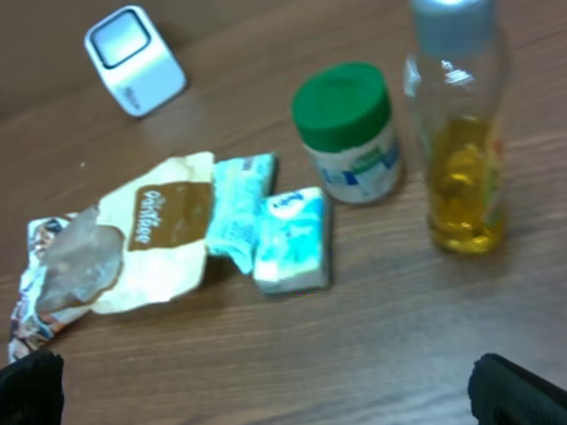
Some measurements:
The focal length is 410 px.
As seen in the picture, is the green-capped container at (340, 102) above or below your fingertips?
above
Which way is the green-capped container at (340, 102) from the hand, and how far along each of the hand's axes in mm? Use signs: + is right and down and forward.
40, -34, 201
